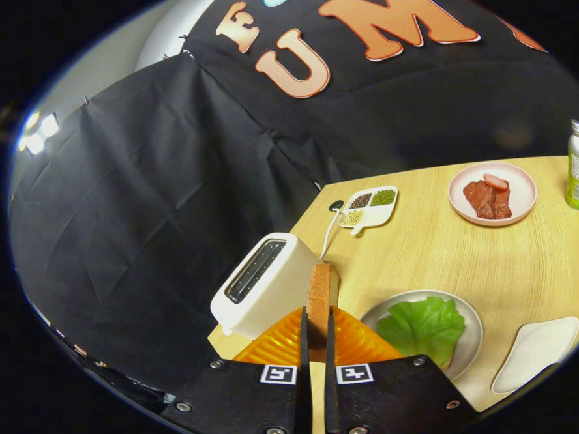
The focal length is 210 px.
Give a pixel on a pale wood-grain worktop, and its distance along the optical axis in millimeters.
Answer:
(482, 265), 233 millimeters

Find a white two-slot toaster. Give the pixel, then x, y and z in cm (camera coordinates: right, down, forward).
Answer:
(263, 285), at (-4.1, 11.5, 30.3)

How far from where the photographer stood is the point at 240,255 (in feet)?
3.35

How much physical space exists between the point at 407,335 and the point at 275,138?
1.12 meters

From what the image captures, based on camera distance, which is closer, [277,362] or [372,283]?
[277,362]

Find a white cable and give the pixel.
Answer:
(327, 232)

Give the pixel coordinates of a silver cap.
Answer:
(577, 126)

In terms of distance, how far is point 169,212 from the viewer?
2.760ft

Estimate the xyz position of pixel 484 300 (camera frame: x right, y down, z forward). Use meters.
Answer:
(0.279, 0.142, 0.188)

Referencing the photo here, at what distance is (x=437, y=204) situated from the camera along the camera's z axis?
406mm

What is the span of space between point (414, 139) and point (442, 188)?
263 millimetres

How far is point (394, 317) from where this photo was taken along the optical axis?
0.861 ft

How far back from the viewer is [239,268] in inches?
15.35

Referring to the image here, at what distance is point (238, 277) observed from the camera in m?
0.36

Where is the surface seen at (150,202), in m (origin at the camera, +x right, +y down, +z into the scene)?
(-0.614, -0.076, 0.797)

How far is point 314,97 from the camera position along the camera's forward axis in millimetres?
719

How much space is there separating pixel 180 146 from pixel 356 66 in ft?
2.78

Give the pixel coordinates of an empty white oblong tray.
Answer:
(537, 353)

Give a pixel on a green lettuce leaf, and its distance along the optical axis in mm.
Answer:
(427, 325), 211 mm

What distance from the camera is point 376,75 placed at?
1.533ft

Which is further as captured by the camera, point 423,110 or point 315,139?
point 315,139

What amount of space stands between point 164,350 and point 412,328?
1.06 metres

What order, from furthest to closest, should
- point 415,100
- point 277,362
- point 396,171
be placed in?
point 396,171, point 415,100, point 277,362
